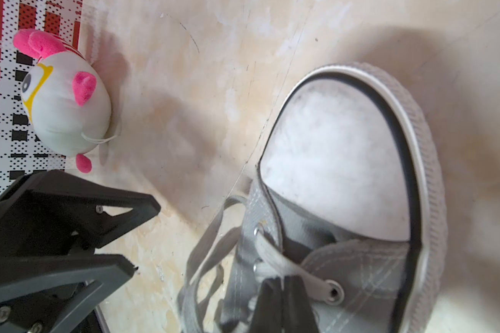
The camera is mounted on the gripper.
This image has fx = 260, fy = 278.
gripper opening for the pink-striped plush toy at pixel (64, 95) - 9 centimetres
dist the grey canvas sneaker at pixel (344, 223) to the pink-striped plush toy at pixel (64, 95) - 35 centimetres
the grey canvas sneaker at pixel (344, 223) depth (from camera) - 10 centimetres
